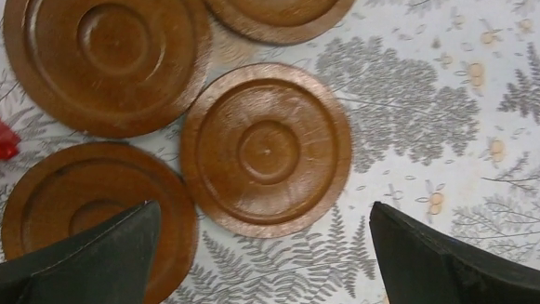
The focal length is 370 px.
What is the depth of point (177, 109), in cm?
21.3
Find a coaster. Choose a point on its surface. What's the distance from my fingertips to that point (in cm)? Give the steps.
Where the fingertips would meet: at (265, 210), depth ≈ 14.9 cm
Coaster: at (267, 148), depth ≈ 23.2 cm
Ahead = object depth - fingertip depth = 23.2 - 14.9 = 8.3 cm
Right of the fingertips ≈ 0.0 cm
Down from the fingertips ≈ -2.9 cm
Total distance = sqrt(ahead^2 + right^2 + down^2) = sqrt(8.3^2 + 0.0^2 + (-2.9)^2) = 8.8 cm
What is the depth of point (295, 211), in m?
0.236
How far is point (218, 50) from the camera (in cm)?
22.2
